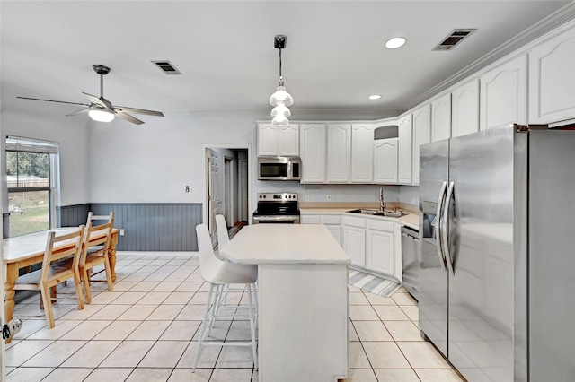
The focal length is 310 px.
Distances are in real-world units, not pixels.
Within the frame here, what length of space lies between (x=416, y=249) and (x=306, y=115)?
110 inches

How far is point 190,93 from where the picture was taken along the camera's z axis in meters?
4.12

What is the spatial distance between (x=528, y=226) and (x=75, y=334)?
340 centimetres

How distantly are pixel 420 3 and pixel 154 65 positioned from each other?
2.48m

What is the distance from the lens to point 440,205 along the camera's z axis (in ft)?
7.03

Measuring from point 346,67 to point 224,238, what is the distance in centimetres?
210

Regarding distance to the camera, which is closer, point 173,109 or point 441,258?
point 441,258

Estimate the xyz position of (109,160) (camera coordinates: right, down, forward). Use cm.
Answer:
(-300, -51, 524)

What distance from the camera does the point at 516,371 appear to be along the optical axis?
1652mm

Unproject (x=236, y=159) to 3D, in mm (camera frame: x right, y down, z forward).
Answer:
(-1422, -894, 8719)

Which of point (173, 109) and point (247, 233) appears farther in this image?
point (173, 109)

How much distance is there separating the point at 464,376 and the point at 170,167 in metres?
4.74

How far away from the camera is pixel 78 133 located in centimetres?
501

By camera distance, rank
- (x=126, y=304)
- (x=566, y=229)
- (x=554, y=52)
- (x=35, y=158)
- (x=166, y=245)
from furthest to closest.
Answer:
(x=166, y=245)
(x=35, y=158)
(x=126, y=304)
(x=554, y=52)
(x=566, y=229)

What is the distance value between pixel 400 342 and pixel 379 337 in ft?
0.54

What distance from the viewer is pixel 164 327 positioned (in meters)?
2.77

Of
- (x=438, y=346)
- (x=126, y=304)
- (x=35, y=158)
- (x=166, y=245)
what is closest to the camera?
(x=438, y=346)

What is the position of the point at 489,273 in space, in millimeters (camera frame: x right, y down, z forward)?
(1158, 472, 1787)

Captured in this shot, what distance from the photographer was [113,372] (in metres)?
2.18

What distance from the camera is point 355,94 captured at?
13.6 ft

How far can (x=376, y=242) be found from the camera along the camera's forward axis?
3.98 metres

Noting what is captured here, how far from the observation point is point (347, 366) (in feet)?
6.50

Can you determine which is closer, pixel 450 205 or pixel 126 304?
pixel 450 205
